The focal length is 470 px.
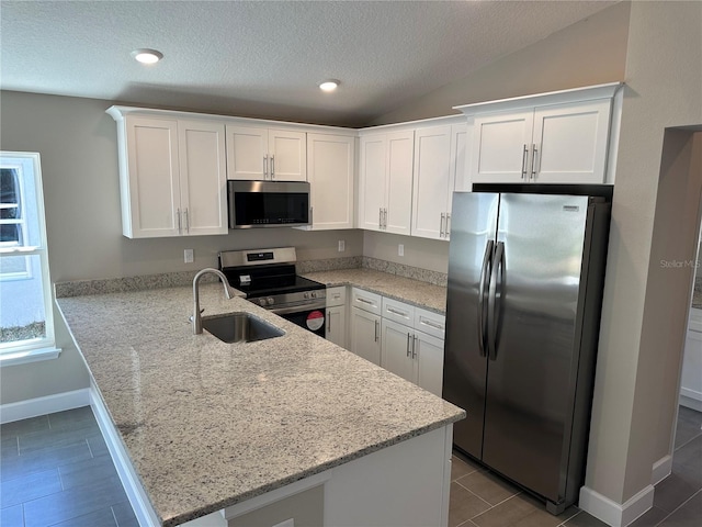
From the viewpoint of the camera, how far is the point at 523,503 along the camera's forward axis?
8.75 ft

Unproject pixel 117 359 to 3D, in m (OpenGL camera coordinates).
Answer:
(-1.09, -0.45, -2.18)

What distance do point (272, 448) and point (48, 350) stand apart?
2.97 metres

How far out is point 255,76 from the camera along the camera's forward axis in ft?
10.8

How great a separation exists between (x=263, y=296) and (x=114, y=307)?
106 cm

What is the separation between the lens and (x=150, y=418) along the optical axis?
162cm

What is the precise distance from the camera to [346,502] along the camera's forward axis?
1530mm

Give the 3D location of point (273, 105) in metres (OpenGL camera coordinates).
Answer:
(-0.66, 1.34, -3.97)

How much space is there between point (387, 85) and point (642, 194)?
6.99 ft

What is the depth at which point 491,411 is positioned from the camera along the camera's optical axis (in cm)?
284

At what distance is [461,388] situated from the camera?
3027 mm

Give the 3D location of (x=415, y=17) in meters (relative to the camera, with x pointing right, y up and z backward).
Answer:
(0.37, 1.43, -2.71)

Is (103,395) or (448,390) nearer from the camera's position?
(103,395)

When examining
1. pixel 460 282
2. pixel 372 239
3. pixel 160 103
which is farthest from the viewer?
pixel 372 239

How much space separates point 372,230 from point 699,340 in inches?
112

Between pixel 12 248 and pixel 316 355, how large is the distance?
8.70 feet

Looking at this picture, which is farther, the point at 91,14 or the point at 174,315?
the point at 174,315

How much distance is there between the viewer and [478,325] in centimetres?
284

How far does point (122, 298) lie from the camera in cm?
345

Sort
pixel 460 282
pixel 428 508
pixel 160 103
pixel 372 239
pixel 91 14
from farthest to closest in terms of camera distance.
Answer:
pixel 372 239
pixel 160 103
pixel 460 282
pixel 91 14
pixel 428 508

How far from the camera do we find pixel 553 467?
2.54 m

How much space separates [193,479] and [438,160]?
9.62 ft

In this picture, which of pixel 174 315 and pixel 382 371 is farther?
pixel 174 315
